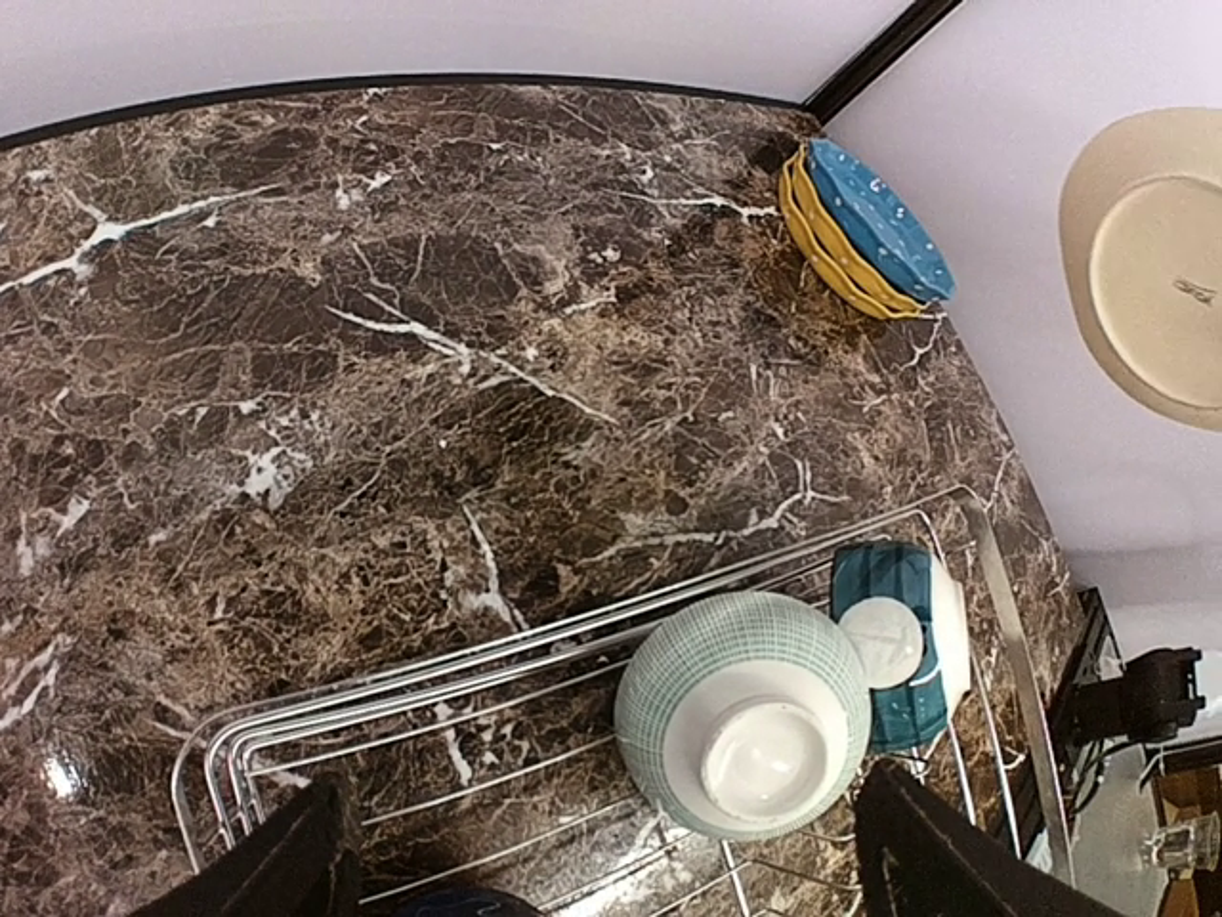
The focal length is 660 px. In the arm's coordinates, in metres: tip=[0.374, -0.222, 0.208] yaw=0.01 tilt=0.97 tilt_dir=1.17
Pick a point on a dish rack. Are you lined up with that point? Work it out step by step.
Dish rack: at (478, 759)
Spot straight below the gripper: (378, 765)
Offset right in the picture: about 0.044 m
Offset up in the picture: about 0.006 m
Picture right, in the arm's axes = (cos(yaw), sin(yaw)) = (cos(0.01), sin(0.01)) = (1.000, 0.010)
Picture up, in the arm's axes = (-sin(yaw), cos(yaw)) = (-0.010, 1.000)
Move = offset right * picture right + offset up * picture up = 0.044 * (1.000, 0.010) + 0.006 * (-0.010, 1.000) = (0.044, 0.006) m
New position = tip + move = (0.374, -0.222) + (0.044, 0.006) = (0.418, -0.216) m
Length of the move = sqrt(0.044^2 + 0.006^2) = 0.044 m
Lined up (within 0.02 m)? 0.044 >= 0.02, so no
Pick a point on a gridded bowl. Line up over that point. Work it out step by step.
Gridded bowl: at (745, 696)
Spot straight below the gripper: (378, 765)
Offset right in the picture: about 0.106 m
Offset up in the picture: about 0.027 m
Picture right, in the arm's axes = (cos(yaw), sin(yaw)) = (cos(0.01), sin(0.01)) = (1.000, 0.010)
Picture up, in the arm's axes = (-sin(yaw), cos(yaw)) = (-0.010, 1.000)
Move = offset right * picture right + offset up * picture up = 0.106 * (1.000, 0.010) + 0.027 * (-0.010, 1.000) = (0.106, 0.028) m
New position = tip + move = (0.374, -0.222) + (0.106, 0.028) = (0.480, -0.194) m
Length of the move = sqrt(0.106^2 + 0.028^2) = 0.110 m
Lined up before moving (within 0.02 m)? 0.110 >= 0.02, so no
